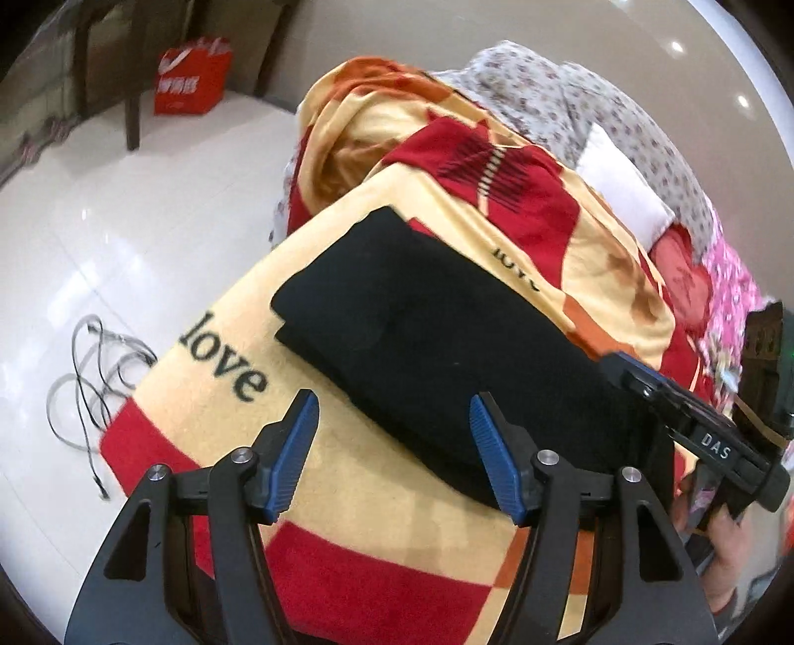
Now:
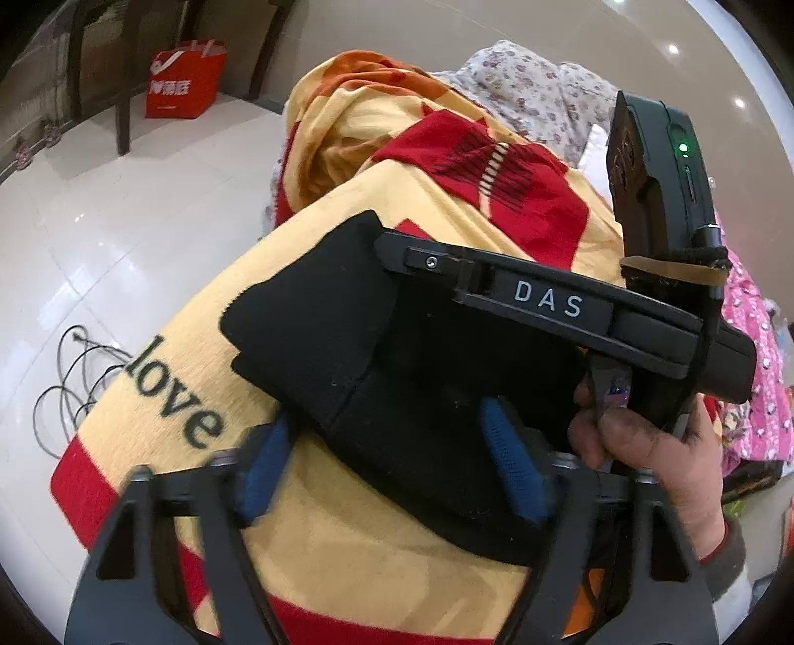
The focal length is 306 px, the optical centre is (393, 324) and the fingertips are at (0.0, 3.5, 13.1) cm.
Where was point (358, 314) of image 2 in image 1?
[377, 292]
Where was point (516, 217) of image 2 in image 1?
[512, 215]
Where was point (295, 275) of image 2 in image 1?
[327, 261]
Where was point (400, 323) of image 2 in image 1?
[409, 301]
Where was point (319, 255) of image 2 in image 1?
[344, 247]
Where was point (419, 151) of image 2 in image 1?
[424, 155]
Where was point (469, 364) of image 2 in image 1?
[464, 336]
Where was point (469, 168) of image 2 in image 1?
[469, 171]
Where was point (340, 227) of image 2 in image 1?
[363, 221]
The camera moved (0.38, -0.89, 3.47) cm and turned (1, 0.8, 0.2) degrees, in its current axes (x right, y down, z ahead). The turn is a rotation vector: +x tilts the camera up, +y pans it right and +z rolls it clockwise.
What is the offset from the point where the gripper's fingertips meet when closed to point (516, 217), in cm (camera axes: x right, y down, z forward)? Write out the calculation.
Same point in image 1: (512, 215)
Lens distortion: noticeable, but triangulation still works here
With the camera's turn undone = (512, 215) rotated by (-1, -0.8, -0.2) degrees = (506, 221)
Parallax in x = 506 - 516 = -10 px
Pixels from centre = 506 - 393 = 113 px
Depth = (focal length × move right - pixels from centre × move ahead) / parallax = (306 × 0.38 - 113 × 3.47) / (-10) = (116.28 - 392.11) / (-10) = -275.83 / (-10) = 27.6 cm
Right of the camera ≈ 12.4 cm
Down from the camera ≈ -10.8 cm
From the fingertips = (right, down, depth) - fingertips = (12.4, -10.8, 27.6) - (0.0, 3.5, 13.1) = (12.4, -14.3, 14.5) cm
Between the fingers? no
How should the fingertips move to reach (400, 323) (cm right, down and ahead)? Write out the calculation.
Same point in image 1: (409, 301)
Lens distortion: small
With the camera's turn undone = (409, 301) rotated by (-1, -0.8, -0.2) degrees = (405, 306)
Parallax in y = 306 - 323 = -17 px
Pixels from centre = 306 - 324 = -18 px
Depth = (focal length × move down - pixels from centre × move ahead) / parallax = (306 × (-0.89) - (-18) × 3.47) / (-17) = (-272.34 - (-62.46)) / (-17) = -209.88 / (-17) = 12.3 cm
Right of the camera = (x - centre x) × depth / focal length = (400 - 393) × 12.3 / 306 = 0.3 cm
Down from the camera = (y - centre y) × depth / focal length = (323 - 324) × 12.3 / 306 = 0.0 cm
From the fingertips = (right, down, depth) - fingertips = (0.3, 0.0, 12.3) - (0.0, 3.5, 13.1) = (0.3, -3.5, -0.8) cm
Between the fingers? no
